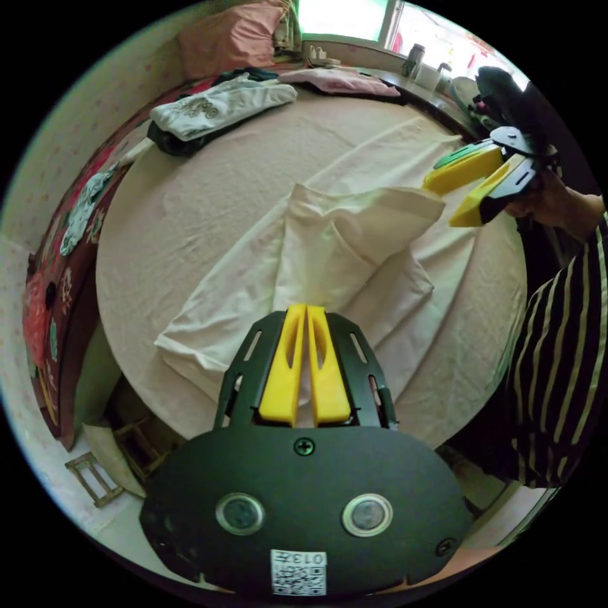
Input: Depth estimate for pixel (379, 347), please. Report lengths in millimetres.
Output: Roughly 174 millimetres.
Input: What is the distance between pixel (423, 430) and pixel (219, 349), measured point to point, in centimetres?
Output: Roughly 26.6 centimetres.
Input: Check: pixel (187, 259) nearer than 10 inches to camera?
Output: Yes.
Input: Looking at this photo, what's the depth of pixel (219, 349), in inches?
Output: Roughly 6.7 inches.
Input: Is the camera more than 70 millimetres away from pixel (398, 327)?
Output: Yes.
